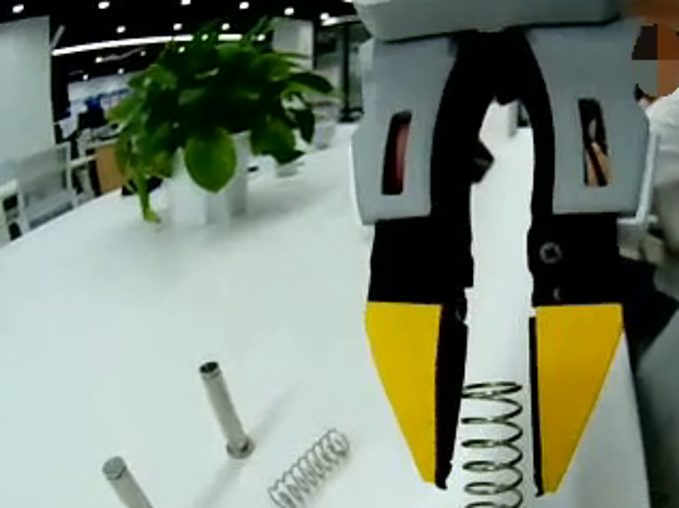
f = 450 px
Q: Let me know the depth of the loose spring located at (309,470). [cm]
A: ~22.5 cm
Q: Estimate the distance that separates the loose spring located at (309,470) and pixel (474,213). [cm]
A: ~47.2 cm
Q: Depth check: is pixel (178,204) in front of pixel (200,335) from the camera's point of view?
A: no
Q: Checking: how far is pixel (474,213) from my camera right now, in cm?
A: ~61.3 cm
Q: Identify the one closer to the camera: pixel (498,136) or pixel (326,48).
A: pixel (498,136)
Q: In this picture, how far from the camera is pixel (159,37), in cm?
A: ~566.7 cm
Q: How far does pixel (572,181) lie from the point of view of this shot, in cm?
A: ~10.1 cm
